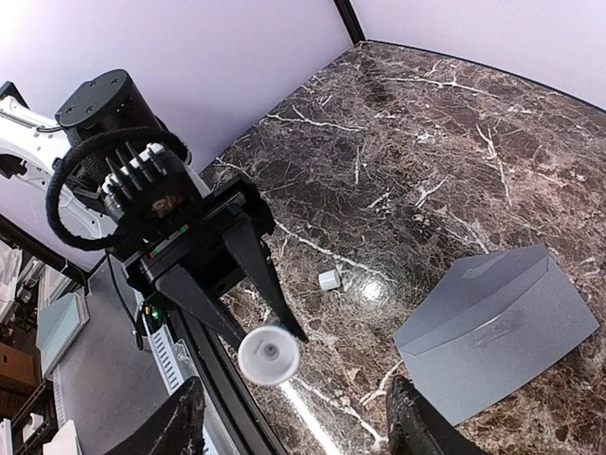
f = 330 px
Counting the small white cap near (329, 280) and the envelope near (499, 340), how many lie further right in the image than the envelope: none or one? none
In the camera image, which way does the gripper travel when it goes straight from the small white cap near (329, 280) over to the envelope: left or right? right
